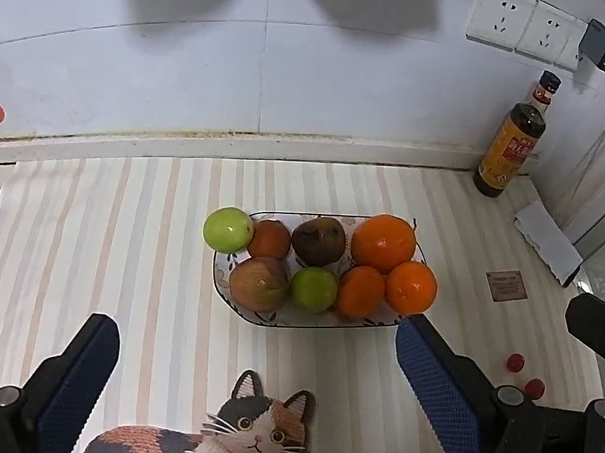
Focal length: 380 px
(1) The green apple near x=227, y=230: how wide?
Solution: around 5.9 centimetres
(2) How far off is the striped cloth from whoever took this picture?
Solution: around 49.3 centimetres
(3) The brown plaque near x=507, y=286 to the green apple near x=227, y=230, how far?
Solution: around 42.6 centimetres
